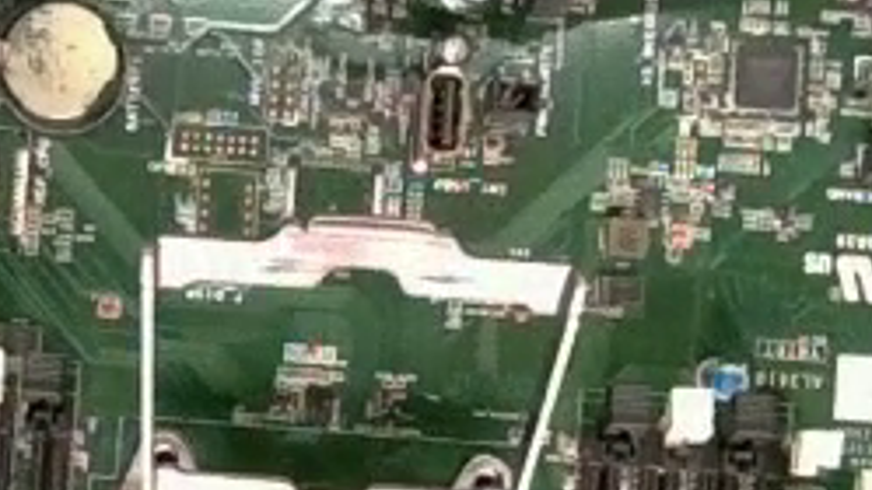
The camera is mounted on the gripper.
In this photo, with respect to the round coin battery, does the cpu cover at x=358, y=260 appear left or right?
right
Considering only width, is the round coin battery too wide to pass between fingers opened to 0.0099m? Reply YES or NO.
YES
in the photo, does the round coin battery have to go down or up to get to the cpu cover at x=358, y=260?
down
